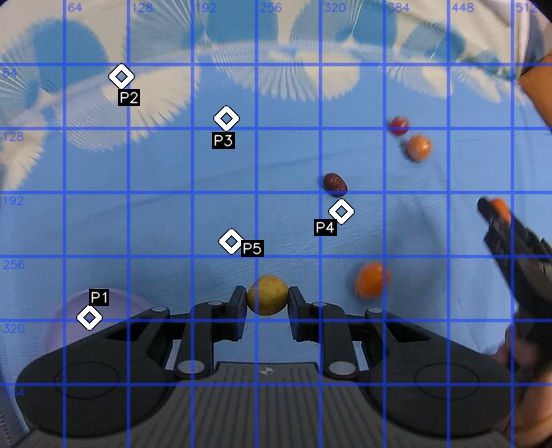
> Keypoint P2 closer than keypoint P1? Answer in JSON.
{"result": false}
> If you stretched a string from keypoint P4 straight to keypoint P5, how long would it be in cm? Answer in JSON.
{"result_cm": 13.7}
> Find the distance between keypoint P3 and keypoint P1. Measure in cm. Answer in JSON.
{"result_cm": 32.1}
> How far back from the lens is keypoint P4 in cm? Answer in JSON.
{"result_cm": 30.6}
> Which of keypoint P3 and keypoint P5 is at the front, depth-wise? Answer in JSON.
{"result": "keypoint P5"}
